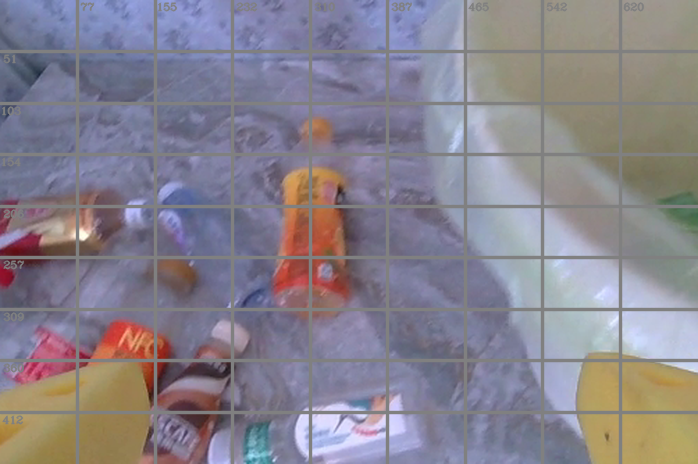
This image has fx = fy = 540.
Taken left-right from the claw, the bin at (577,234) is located 2.4 in right.
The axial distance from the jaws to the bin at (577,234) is 2.4 in.
